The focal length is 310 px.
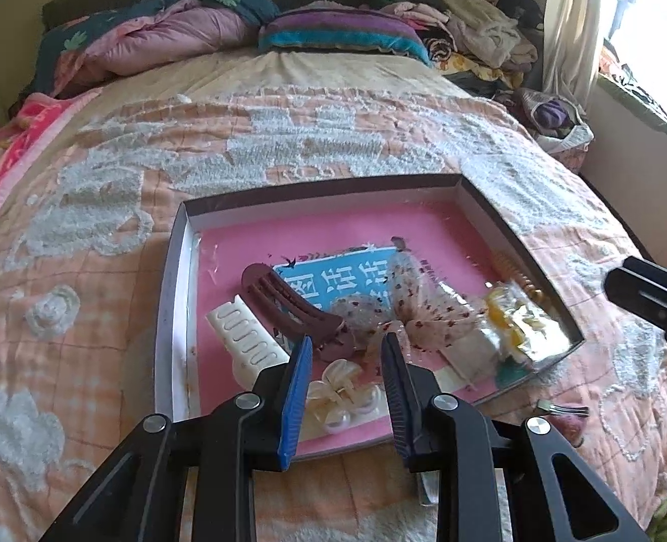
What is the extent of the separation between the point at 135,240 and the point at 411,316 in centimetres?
27.3

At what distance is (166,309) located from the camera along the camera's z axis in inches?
7.80

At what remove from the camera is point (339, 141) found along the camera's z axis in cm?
41.4

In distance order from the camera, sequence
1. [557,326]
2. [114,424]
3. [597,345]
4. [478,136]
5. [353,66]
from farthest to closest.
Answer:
[353,66] > [478,136] > [597,345] > [557,326] > [114,424]

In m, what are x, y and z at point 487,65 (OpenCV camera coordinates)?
(0.806, -1.090, 1.236)

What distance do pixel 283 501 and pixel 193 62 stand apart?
1179 millimetres

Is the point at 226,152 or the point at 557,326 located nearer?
the point at 557,326

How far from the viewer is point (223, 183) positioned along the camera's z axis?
33.7 cm

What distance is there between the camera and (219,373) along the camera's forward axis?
201 mm

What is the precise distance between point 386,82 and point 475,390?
0.730 m

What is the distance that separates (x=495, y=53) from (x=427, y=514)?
176.8 cm

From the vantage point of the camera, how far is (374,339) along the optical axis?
0.192m

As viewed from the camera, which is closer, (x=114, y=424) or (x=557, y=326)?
(x=114, y=424)

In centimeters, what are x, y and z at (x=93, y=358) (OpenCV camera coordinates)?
(-19.6, 7.1, 18.9)

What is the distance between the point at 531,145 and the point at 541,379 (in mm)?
534

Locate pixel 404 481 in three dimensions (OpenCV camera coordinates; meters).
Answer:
(0.044, 0.135, 0.162)

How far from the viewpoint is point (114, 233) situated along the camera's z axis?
277mm

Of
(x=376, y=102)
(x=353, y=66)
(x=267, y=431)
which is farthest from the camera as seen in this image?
(x=353, y=66)

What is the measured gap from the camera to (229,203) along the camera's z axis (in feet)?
0.916

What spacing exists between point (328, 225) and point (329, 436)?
19.3cm

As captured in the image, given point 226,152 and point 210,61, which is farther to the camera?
point 210,61

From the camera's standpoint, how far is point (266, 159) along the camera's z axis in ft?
1.222

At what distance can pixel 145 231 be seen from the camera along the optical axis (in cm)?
28.2
